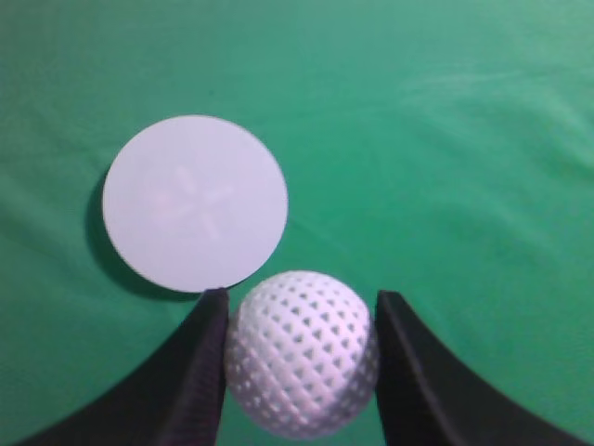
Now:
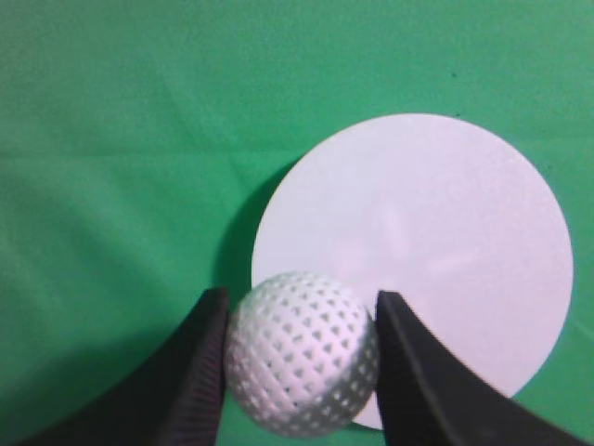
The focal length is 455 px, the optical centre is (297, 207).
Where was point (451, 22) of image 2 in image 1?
[207, 65]
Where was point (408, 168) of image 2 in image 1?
[190, 145]
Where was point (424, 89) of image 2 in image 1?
[197, 102]
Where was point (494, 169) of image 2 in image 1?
[237, 141]
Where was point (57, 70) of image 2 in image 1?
out of view
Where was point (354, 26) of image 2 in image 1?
[154, 70]
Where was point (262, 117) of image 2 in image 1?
[104, 127]
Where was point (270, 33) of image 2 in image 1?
[105, 78]
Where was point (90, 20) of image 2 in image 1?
out of view
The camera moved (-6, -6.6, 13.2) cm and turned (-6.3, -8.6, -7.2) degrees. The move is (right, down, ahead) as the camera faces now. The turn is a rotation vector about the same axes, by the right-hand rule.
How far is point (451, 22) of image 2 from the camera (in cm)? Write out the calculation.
In image 1: (207, 65)
Lens distortion: small
With the camera's turn undone = (207, 65) rotated by (6.3, 8.6, 7.2) degrees = (296, 4)
Parallax in x = 296 - 451 = -155 px
Pixels from centre = 296 - 297 = -1 px
Depth = (focal length * move right - pixels from centre * move ahead) / parallax = (455 * (-6) - (-1) * 13.2) / (-155) = (-2730 - (-13.2)) / (-155) = -2716.8 / (-155) = 17.5 cm
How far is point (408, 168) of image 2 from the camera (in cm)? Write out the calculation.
In image 1: (190, 145)
Lens distortion: small
With the camera's turn undone = (190, 145) rotated by (6.3, 8.6, 7.2) degrees = (270, 86)
Parallax in x = 270 - 408 = -138 px
Pixels from centre = 270 - 297 = -27 px
Depth = (focal length * move right - pixels from centre * move ahead) / parallax = (455 * (-6) - (-27) * 13.2) / (-138) = (-2730 - (-356.4)) / (-138) = -2373.6 / (-138) = 17.2 cm
